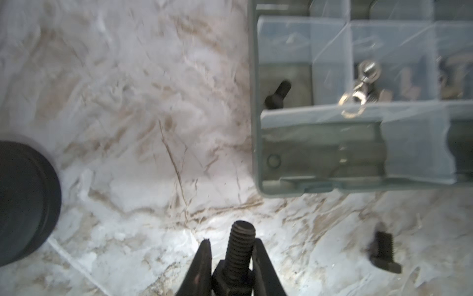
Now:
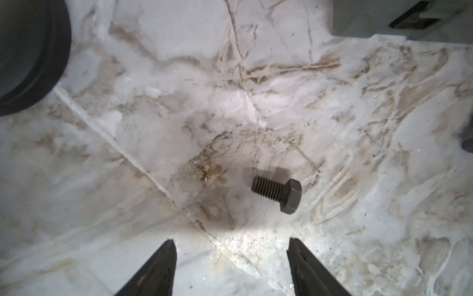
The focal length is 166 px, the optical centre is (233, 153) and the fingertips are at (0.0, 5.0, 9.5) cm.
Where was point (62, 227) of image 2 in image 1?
out of view
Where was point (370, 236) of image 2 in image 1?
out of view
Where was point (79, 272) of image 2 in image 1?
out of view
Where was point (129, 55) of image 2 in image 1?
[102, 210]
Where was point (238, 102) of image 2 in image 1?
[184, 238]
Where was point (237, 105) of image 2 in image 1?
[184, 240]
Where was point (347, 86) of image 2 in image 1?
[269, 219]
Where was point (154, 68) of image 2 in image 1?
[121, 218]
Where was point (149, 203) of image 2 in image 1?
out of view
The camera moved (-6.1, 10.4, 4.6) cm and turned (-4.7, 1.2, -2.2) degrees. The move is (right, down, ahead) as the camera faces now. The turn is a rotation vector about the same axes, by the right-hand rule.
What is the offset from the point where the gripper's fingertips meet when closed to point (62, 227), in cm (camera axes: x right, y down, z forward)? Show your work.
In image 1: out of view, so can't triangulate
Depth by eye ≈ 12.5 cm
Right of the camera ≈ -12.9 cm
Down from the camera ≈ 5.2 cm
From the fingertips = (right, down, depth) - fingertips = (-12.9, 5.2, 12.5) - (0.0, 5.0, 9.5) = (-12.9, 0.2, 3.0) cm
Between the fingers? no
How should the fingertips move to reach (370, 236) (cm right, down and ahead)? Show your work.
In image 1: out of view, so can't triangulate
Depth by eye ≈ 14.3 cm
Right of the camera ≈ 11.8 cm
Down from the camera ≈ 6.7 cm
From the fingertips = (right, down, depth) - fingertips = (11.8, 6.7, 14.3) - (0.0, 5.0, 9.5) = (11.8, 1.7, 4.8) cm
Between the fingers? no
